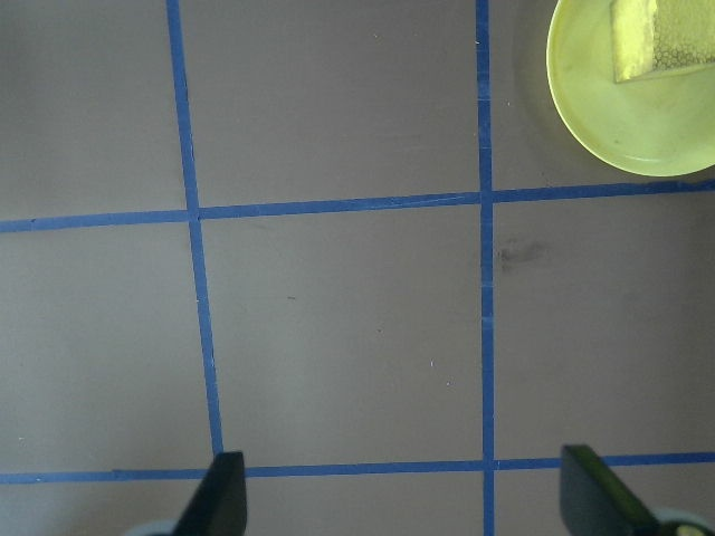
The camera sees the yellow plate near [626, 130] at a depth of 16.0 inches.
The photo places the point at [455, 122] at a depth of 16.3 inches.
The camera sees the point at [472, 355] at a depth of 17.6 inches.
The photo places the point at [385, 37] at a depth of 15.9 inches.
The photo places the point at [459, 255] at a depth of 17.0 inches.
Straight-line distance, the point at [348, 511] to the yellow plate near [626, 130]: 16.1 inches.
